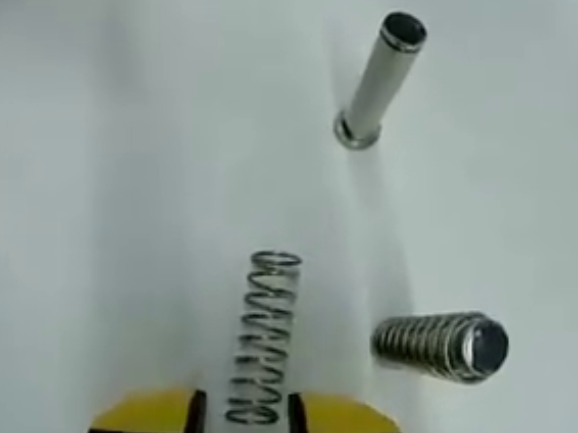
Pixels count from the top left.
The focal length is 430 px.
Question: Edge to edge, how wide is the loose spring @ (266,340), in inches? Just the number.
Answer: 0.6

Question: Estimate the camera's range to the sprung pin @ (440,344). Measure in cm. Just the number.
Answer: 8.5

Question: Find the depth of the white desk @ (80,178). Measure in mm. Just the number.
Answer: 147

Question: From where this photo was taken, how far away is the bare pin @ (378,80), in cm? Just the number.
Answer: 11.1

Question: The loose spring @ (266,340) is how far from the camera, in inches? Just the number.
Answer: 5.1

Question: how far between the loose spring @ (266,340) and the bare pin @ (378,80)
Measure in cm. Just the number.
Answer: 8.4

